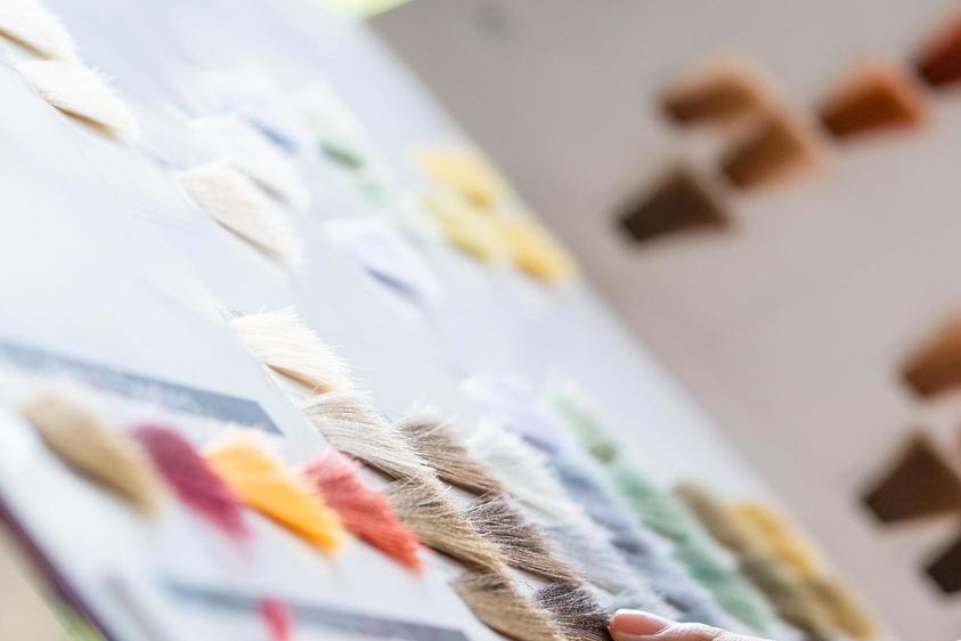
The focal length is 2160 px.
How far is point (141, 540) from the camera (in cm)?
36.9
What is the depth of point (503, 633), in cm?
44.1
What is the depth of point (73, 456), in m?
0.37
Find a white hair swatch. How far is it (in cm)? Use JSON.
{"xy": [16, 14], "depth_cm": 47.3}
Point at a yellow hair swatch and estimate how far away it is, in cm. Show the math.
Location: (276, 488)
Endpoints: (218, 441), (343, 544)
Apparent size = √((343 - 218)² + (544 - 441)²) = 162 px
Real size ≈ 3.1 cm
Distance from the camera = focal length · real size / apparent size = 2160 · 3.1 / 162 = 41.3 cm
